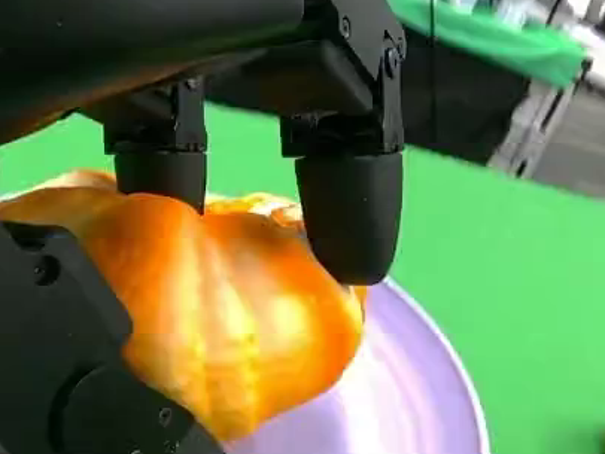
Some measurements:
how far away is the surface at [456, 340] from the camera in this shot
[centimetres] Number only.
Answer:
28
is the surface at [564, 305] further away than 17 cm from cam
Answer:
yes
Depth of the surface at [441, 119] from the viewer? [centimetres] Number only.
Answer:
96
